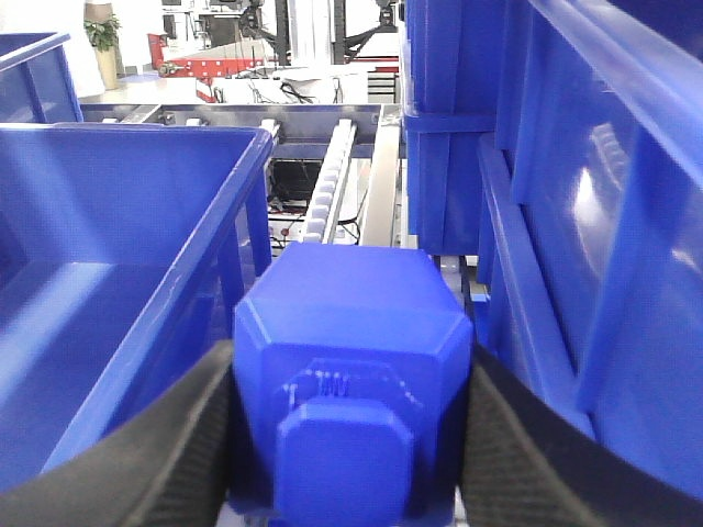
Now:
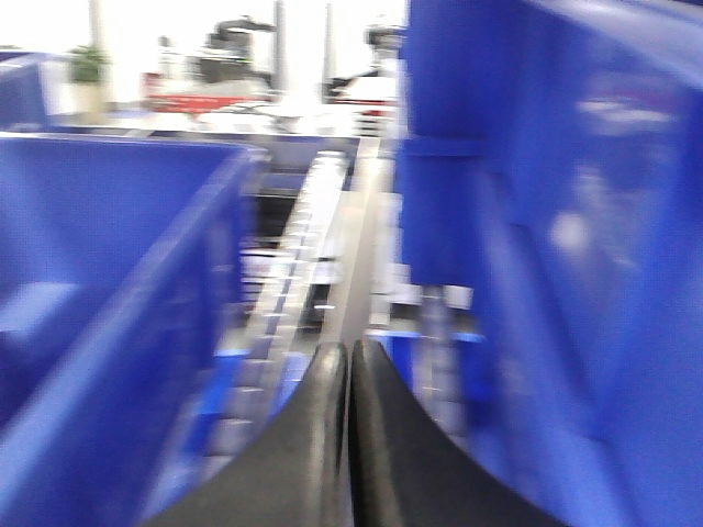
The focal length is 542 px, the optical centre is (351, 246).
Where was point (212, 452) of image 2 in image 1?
hidden
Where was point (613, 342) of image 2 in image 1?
[595, 328]
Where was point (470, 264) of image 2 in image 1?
[480, 234]
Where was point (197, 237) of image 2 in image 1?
[221, 224]
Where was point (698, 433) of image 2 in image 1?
[660, 411]
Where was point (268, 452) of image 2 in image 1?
on the gripper
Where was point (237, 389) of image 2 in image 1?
hidden
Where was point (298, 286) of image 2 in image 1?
hidden
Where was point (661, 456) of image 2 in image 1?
[633, 427]
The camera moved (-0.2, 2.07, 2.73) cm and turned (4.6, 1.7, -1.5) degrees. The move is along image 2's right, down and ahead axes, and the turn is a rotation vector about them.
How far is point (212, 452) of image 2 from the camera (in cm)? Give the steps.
Same point in image 1: hidden, so can't triangulate
Depth by eye ≈ 42.4 cm
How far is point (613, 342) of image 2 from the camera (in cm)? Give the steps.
Same point in image 1: (595, 328)
Lens distortion: small
With the camera's turn undone = (595, 328) rotated by (-4.6, -1.7, 1.5) degrees = (577, 378)
Shift in x = 577 − 613 = -36 px
Pixels from centre = 577 − 351 = 226 px
Depth = (focal length × move right − pixels from centre × move ahead) / shift = (542 × (-0.2) − 226 × 2.73) / (-36) = (-108.4 − 616.98) / (-36) = -725.38 / (-36) = 20.1 cm
